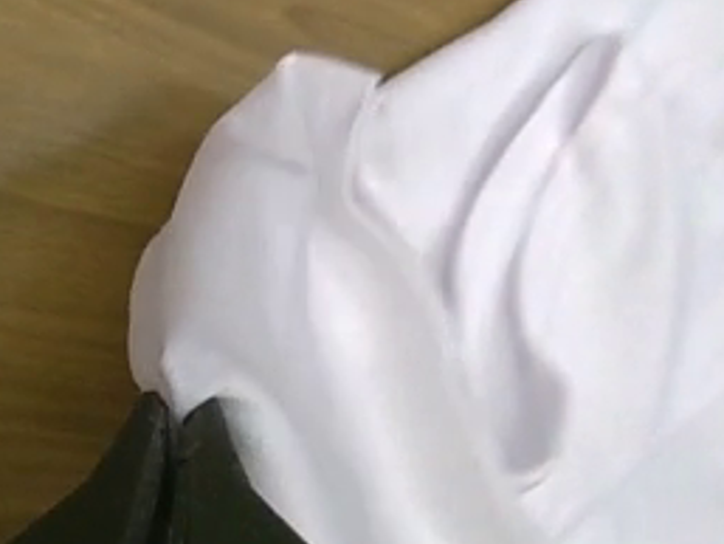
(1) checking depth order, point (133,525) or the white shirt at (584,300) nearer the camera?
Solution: Point (133,525)
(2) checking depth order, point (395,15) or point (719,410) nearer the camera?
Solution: Point (395,15)
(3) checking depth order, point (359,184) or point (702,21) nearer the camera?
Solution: Point (359,184)
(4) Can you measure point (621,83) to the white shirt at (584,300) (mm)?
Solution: 71 millimeters
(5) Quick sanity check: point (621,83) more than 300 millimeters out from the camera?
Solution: Yes
